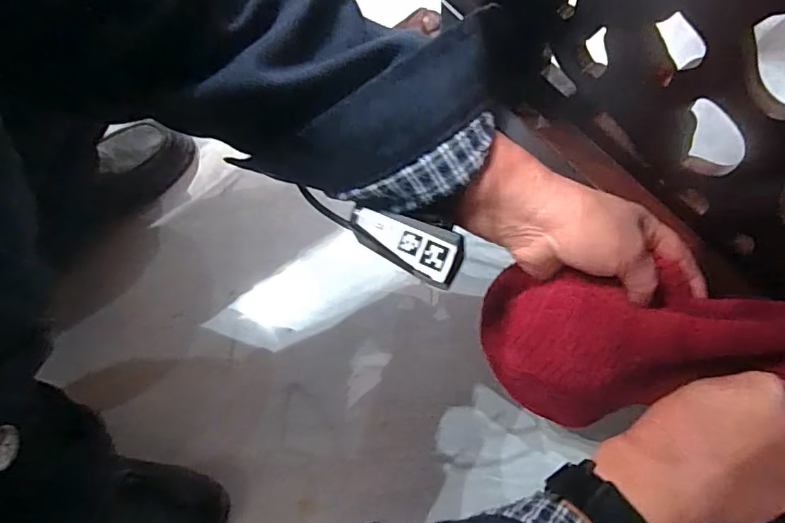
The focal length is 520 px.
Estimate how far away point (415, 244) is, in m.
0.298
